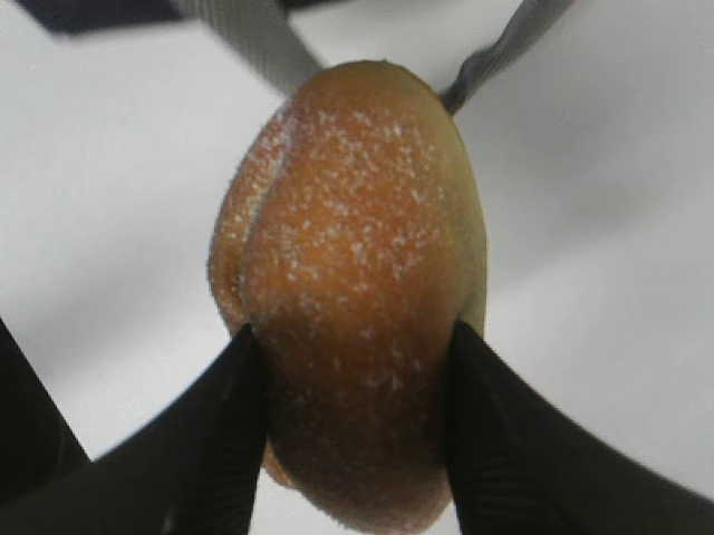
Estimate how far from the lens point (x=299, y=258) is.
about 9.8 centimeters
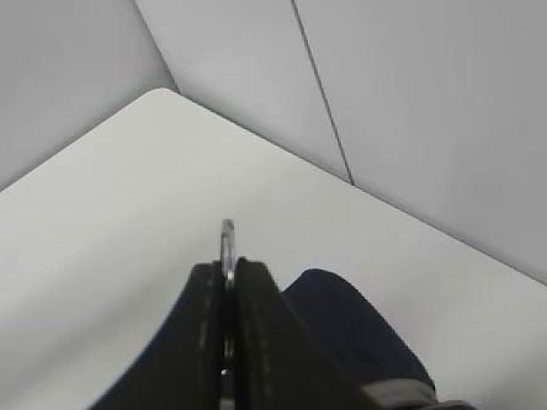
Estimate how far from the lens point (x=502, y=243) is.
about 41.9 centimeters
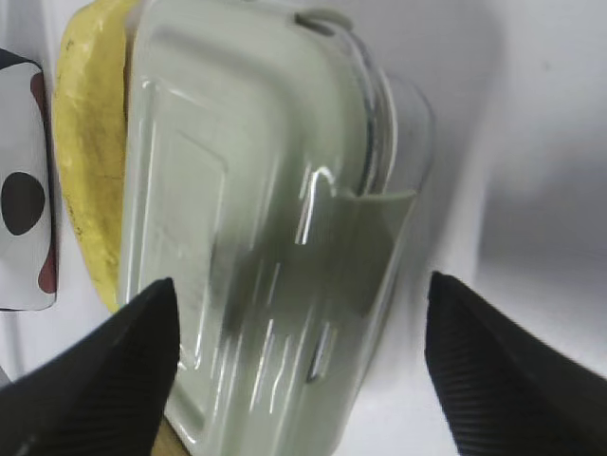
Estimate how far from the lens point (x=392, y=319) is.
about 17.3 centimeters
